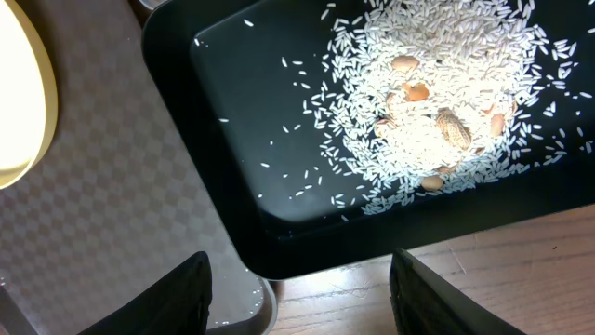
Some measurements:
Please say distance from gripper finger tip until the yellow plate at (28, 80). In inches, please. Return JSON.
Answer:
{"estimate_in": 10.9}
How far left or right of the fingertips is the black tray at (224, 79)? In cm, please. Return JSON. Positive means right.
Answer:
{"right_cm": -5.1}
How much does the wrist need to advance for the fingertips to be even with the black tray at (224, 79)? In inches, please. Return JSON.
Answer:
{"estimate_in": 5.8}
